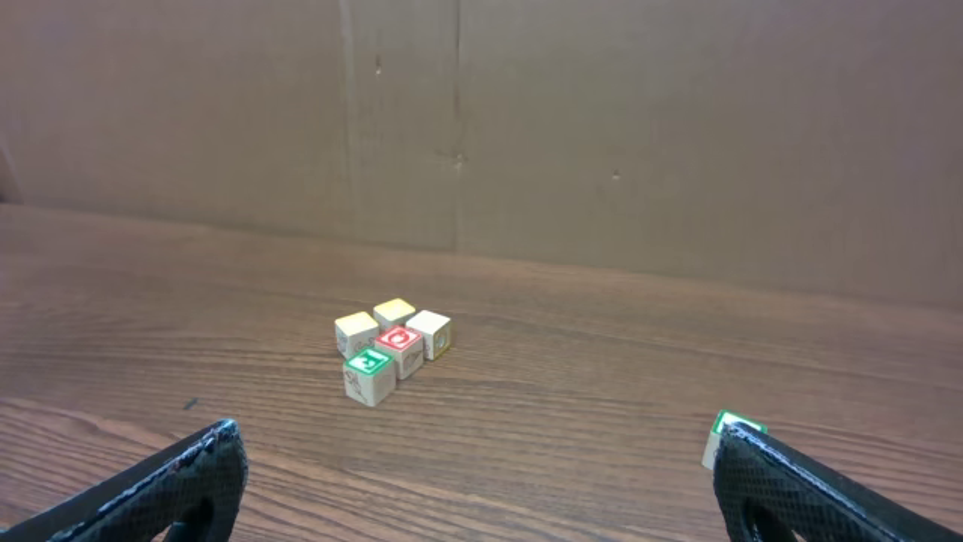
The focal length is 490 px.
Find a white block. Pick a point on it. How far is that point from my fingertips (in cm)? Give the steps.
Where the fingertips would meet: pixel (476, 448), depth ≈ 9.5 cm
White block: pixel (369, 368), depth ≈ 37.4 cm
Forward = object depth − fingertip depth = 37.4 − 9.5 = 27.9 cm
Right of the fingertips ≈ -8.2 cm
Down from the fingertips ≈ 4.1 cm
Total distance = √(forward² + right² + down²) = √(27.9² + (-8.2)² + 4.1²) = 29.4 cm
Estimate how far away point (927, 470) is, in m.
0.330
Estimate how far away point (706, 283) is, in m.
0.584
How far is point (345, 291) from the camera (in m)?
0.549
